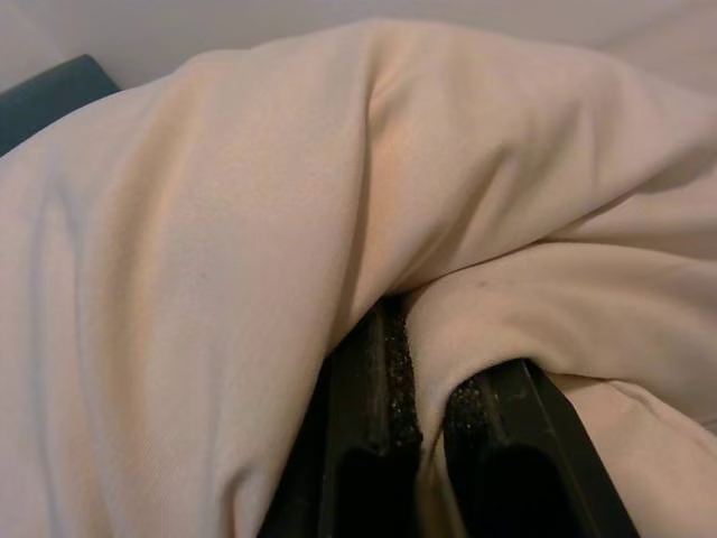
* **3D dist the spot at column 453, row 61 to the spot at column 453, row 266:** 2 in.
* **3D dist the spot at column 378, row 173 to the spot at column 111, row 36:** 42 in.
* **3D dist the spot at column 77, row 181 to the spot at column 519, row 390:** 4 in.
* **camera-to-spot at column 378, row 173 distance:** 3 in.
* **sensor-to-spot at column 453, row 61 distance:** 4 in.
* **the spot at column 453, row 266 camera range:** 3 in.
